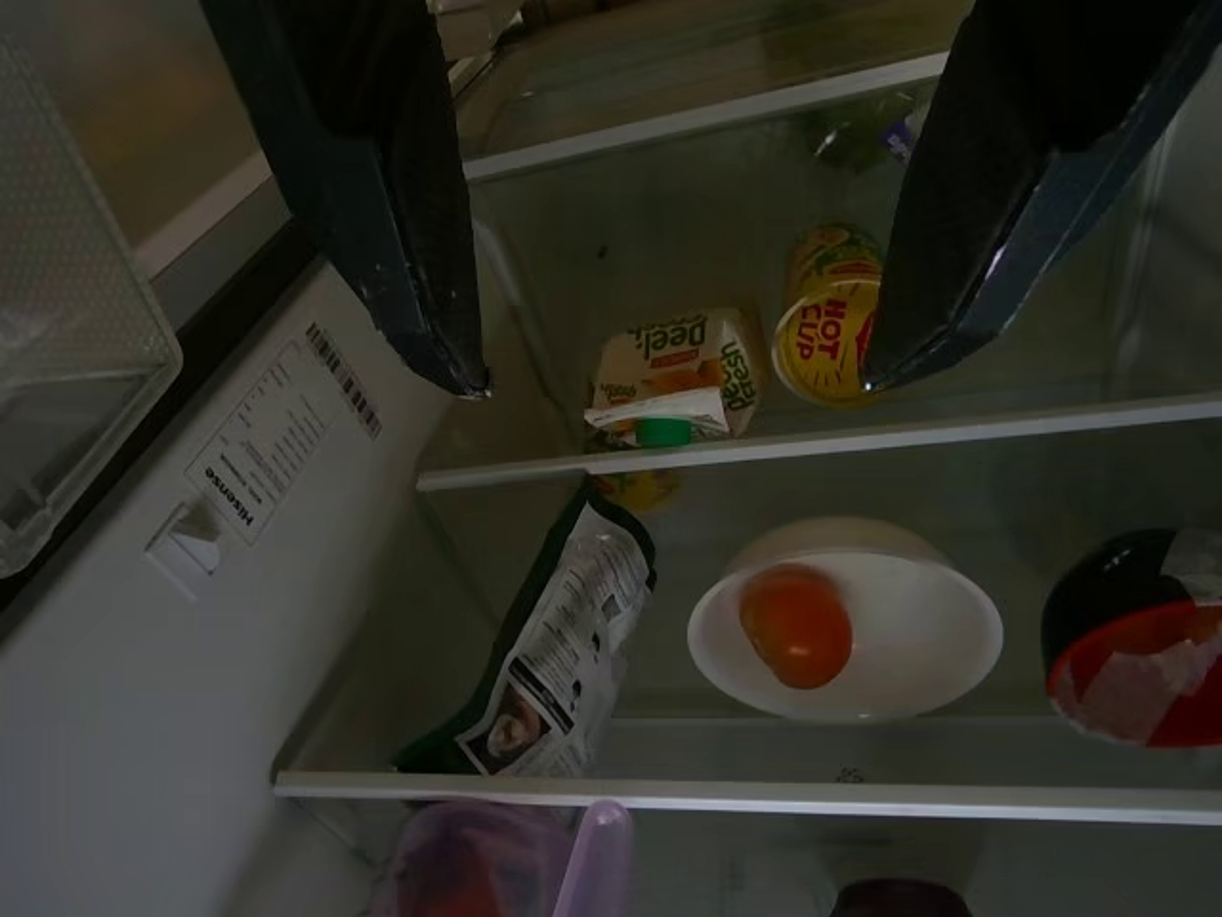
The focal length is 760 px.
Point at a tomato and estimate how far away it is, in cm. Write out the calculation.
Pixel: (795, 629)
Edges: (755, 646), (842, 603)
Size in pixels = √((842 − 755)² + (646 − 603)²) = 97 px
Actual size ≈ 5.5 cm
Distance = focal length × actual size ÷ size in pixels = 760 × 5.5 ÷ 97 = 43.1 cm
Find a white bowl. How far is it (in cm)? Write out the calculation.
Pixel: (898, 640)
Edges: (690, 619), (1001, 619)
Size in pixels = 1001 − 690 = 311 px
Actual size ≈ 16.3 cm
Distance = focal length × actual size ÷ size in pixels = 760 × 16.3 ÷ 311 = 39.8 cm
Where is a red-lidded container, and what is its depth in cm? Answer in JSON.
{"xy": [1137, 660], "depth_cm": 41.2}
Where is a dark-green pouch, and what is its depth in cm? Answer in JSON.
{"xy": [552, 660], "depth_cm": 36.9}
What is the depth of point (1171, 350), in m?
0.489
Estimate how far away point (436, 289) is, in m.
0.085
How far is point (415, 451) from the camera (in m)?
0.469
